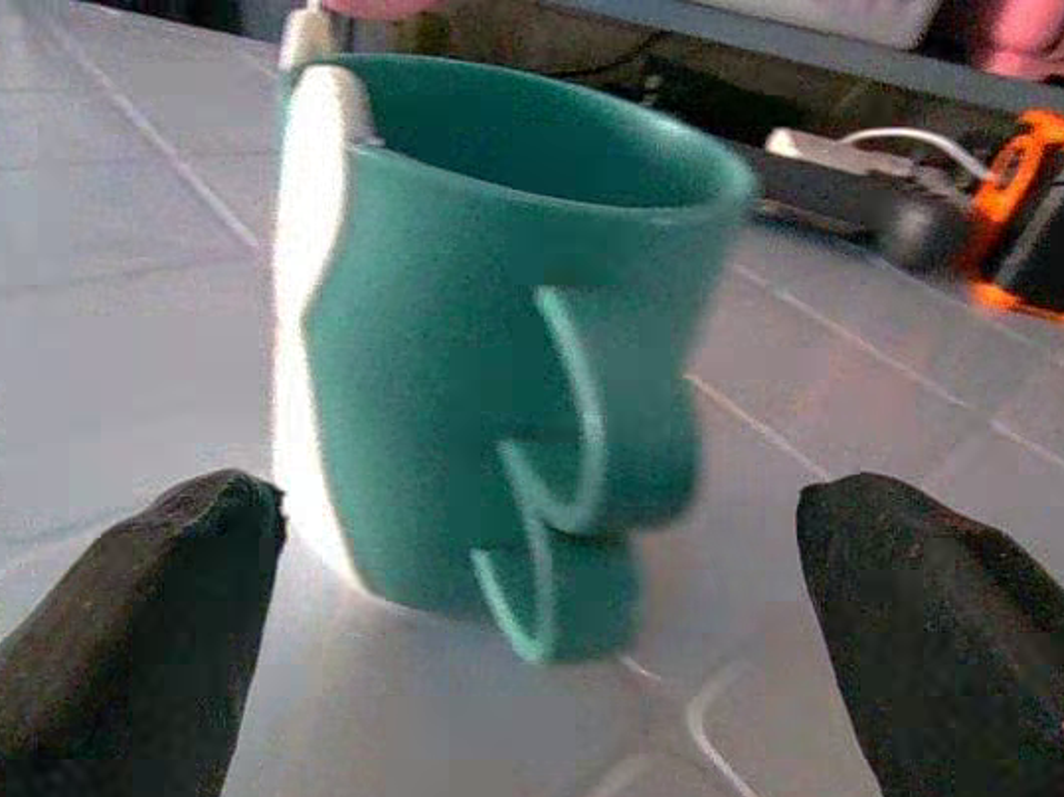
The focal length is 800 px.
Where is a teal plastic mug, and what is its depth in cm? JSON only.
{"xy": [501, 238], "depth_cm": 11.1}
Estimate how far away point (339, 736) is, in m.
0.143
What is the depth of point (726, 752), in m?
0.158
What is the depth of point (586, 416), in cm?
10.4
